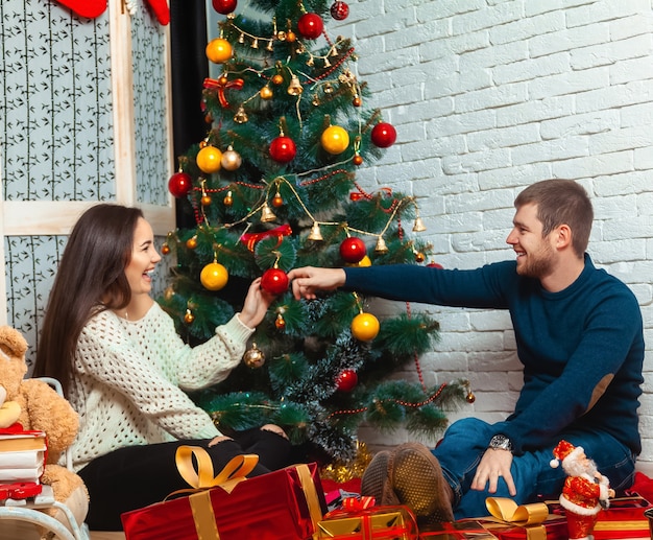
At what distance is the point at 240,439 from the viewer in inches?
100

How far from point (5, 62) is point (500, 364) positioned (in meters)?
2.15

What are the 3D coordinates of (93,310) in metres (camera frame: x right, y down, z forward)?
(-0.67, 0.12, 2.32)

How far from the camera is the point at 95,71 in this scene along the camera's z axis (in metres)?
3.15

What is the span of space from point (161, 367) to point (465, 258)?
131 centimetres

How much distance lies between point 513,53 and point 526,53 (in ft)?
0.17

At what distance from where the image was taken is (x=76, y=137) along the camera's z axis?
10.1ft

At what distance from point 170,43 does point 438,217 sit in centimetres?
142

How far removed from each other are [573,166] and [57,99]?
192 centimetres

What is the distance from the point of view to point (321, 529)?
179 centimetres

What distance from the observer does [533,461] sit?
216 centimetres

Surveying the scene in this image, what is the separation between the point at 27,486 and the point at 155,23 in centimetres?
239

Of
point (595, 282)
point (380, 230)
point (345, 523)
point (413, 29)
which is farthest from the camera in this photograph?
point (413, 29)

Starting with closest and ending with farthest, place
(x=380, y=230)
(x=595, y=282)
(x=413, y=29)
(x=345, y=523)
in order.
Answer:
(x=345, y=523), (x=595, y=282), (x=380, y=230), (x=413, y=29)

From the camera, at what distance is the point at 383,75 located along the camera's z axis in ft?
11.2

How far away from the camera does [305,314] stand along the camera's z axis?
2.66m

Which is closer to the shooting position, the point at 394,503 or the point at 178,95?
the point at 394,503

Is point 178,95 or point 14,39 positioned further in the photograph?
point 178,95

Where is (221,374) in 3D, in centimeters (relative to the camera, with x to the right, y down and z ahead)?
(-34, 34, 262)

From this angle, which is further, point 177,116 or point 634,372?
point 177,116

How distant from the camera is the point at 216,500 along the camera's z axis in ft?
5.89

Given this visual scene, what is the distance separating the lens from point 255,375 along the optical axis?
2.88 meters

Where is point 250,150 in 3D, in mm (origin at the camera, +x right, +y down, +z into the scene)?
(-253, -398, 2711)
